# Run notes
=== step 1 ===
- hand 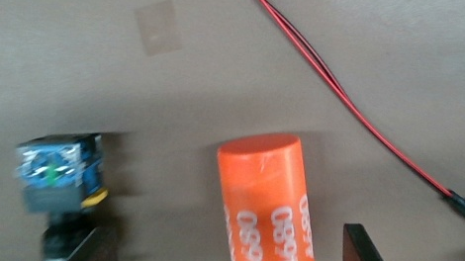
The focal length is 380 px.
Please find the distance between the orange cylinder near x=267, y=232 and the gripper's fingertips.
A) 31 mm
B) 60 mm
A) 31 mm
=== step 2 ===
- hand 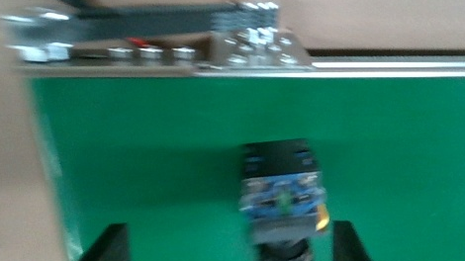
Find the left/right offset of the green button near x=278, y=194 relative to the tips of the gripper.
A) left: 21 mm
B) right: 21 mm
B) right: 21 mm
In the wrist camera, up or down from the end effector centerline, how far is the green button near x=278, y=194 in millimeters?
Up: 12 mm
